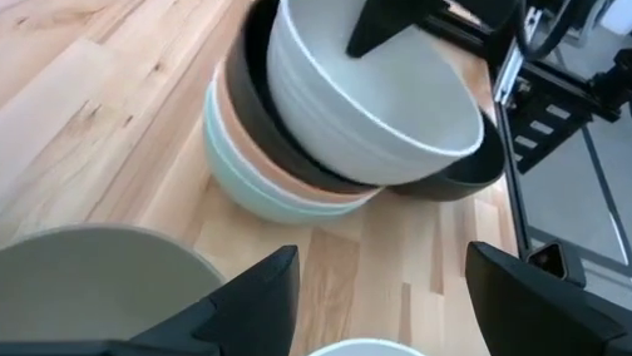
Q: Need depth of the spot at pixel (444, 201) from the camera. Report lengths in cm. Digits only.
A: 40.5
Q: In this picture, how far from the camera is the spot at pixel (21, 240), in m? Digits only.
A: 0.209
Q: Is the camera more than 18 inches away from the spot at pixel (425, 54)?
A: No.
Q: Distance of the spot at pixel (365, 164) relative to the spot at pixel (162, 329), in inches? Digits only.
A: 7.3
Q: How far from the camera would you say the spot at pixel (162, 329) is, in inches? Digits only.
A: 2.5
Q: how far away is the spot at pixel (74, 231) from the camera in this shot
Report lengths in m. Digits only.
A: 0.221
